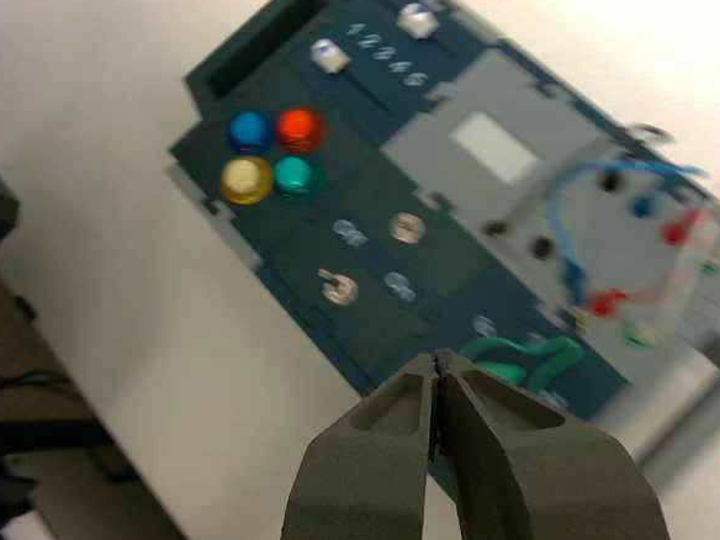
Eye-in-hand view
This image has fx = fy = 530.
The point at (472, 333) has a depth from the camera of 29 centimetres.
From the viewpoint of this photo, the point at (326, 238) is 33 centimetres away.
The point at (586, 453) has a depth from the camera of 8 centimetres.
From the point at (326, 238) to the green knob at (559, 355) it is 15 centimetres.
The Euclidean distance from the point at (270, 69) to the point at (149, 472) measures 31 centimetres.
